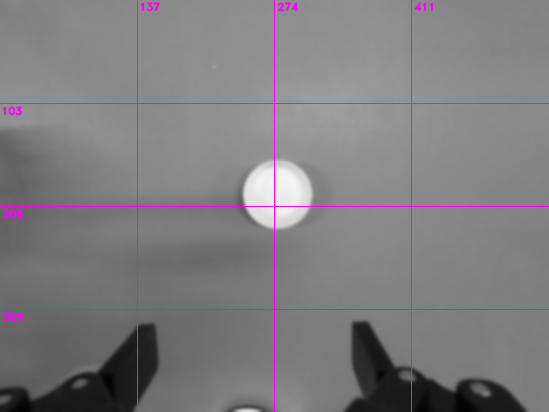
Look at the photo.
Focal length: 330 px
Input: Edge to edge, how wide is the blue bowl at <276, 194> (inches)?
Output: 4.9 inches
